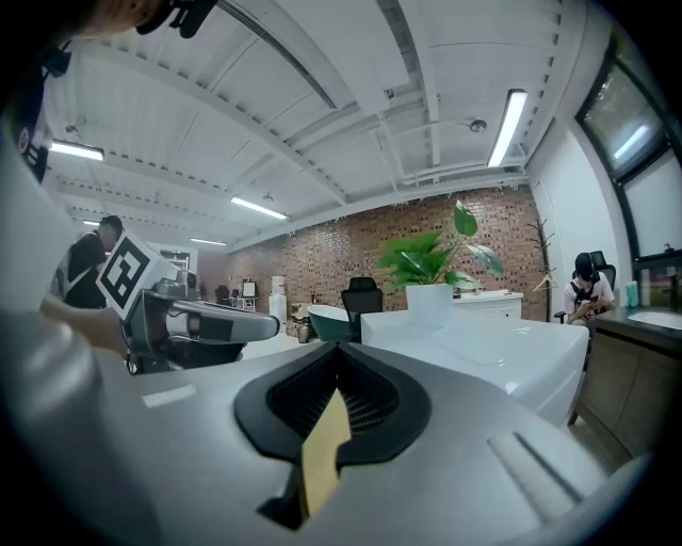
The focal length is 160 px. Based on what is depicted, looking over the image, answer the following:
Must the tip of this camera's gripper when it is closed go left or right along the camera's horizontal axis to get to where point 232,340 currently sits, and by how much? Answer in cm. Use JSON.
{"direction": "left", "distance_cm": 9.6}

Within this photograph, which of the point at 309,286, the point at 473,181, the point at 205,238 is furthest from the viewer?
the point at 205,238

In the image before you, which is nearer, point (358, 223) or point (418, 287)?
point (418, 287)

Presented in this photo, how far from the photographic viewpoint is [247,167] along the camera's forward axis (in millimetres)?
2124

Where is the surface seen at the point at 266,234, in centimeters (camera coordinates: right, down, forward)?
(-220.0, -103.4, 451.6)

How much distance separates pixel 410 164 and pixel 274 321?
299.2cm

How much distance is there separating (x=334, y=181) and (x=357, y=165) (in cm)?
57.3

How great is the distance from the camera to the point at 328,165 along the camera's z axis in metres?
2.33

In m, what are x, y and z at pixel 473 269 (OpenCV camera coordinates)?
(1.999, 0.009, 2.020)

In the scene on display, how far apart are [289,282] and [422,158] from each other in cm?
375.6

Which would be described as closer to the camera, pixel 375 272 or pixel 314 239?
pixel 375 272

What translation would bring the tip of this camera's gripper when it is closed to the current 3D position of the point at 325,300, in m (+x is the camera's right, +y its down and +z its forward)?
(-0.308, 0.608, 3.217)

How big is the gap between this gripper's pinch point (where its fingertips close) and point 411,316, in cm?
25.8

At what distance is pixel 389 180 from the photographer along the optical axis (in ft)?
8.89

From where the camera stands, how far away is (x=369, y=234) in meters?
2.95

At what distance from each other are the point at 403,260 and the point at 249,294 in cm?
512.3

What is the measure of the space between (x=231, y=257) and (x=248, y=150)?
15.108 ft

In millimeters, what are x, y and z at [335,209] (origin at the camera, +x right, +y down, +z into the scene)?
(-118, -1284, 3377)

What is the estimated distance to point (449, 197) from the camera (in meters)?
2.26

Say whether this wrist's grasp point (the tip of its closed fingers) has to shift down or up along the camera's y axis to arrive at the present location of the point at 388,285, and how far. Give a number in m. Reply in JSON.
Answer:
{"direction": "down", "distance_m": 0.232}

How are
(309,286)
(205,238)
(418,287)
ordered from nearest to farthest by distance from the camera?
(418,287)
(309,286)
(205,238)

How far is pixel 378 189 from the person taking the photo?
2968 mm

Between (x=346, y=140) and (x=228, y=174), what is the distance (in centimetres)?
201.1

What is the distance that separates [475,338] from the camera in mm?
194

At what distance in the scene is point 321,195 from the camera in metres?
3.19

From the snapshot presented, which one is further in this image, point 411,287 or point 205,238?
point 205,238

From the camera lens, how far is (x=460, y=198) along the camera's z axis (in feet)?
7.09
